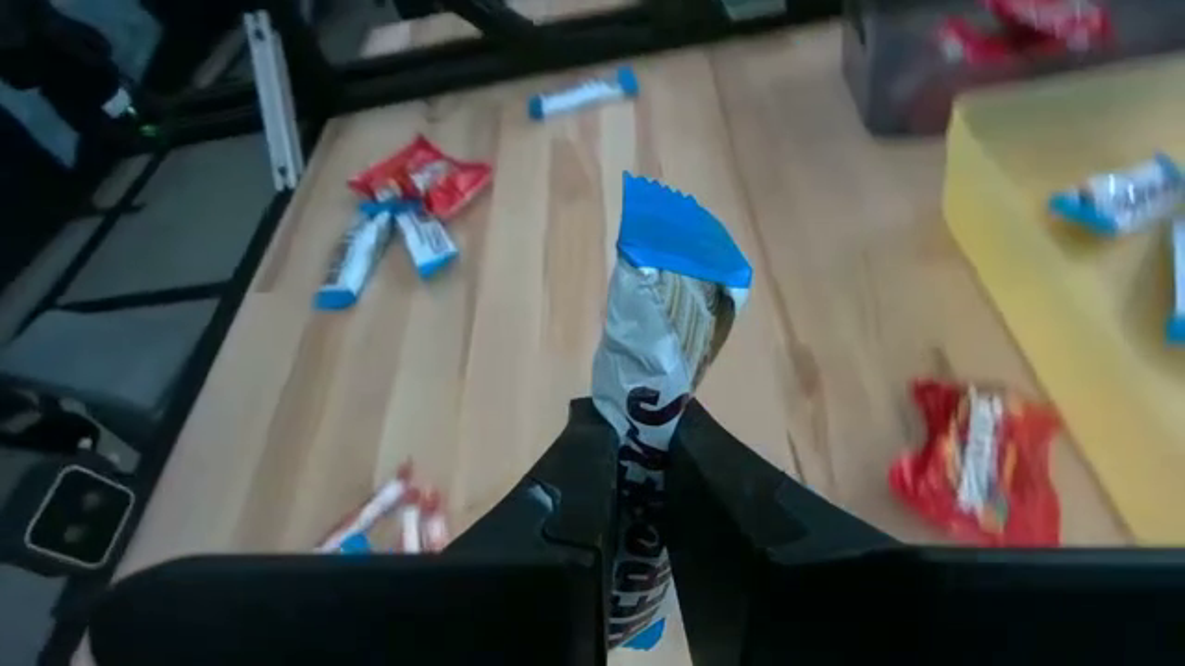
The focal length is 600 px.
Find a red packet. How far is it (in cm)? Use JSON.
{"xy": [972, 481], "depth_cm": 25.2}
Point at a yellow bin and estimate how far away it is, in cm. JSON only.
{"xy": [1056, 298], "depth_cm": 26.2}
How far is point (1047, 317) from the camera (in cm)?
27.3
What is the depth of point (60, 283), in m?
2.055
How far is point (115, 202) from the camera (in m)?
2.366
